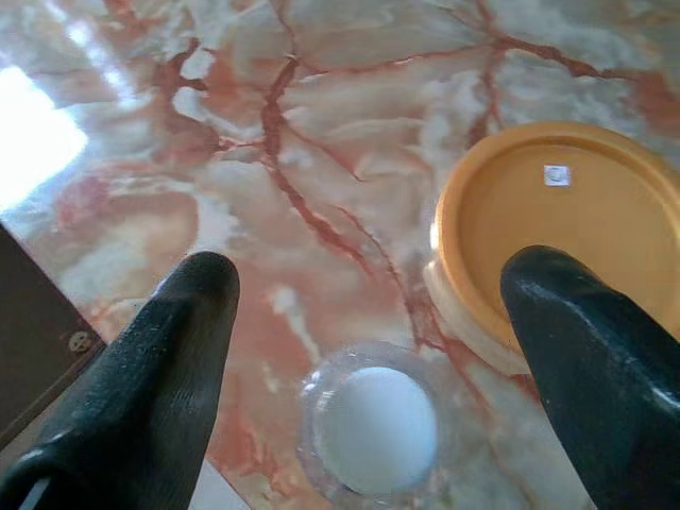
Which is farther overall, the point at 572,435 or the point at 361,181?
the point at 361,181

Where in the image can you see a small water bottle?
(377, 429)

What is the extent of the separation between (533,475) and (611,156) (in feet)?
0.533

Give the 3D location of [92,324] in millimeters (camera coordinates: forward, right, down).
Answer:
(253, -147, 41)

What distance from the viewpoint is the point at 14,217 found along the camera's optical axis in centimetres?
28.2

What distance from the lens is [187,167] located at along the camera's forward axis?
292mm

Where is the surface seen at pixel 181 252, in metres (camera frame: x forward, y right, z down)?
(0.268, -0.100, -0.001)

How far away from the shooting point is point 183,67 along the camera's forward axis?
32.9cm

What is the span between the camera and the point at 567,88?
30.5 centimetres

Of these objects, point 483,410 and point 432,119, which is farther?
point 432,119

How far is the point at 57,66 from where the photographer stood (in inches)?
13.30

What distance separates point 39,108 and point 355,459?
0.354 meters

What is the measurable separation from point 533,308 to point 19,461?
8.6 cm

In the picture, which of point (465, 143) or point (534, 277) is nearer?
point (534, 277)

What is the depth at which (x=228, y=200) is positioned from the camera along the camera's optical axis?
0.281m

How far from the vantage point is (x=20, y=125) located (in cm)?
31.4

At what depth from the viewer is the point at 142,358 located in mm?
61

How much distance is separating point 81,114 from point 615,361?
363 millimetres
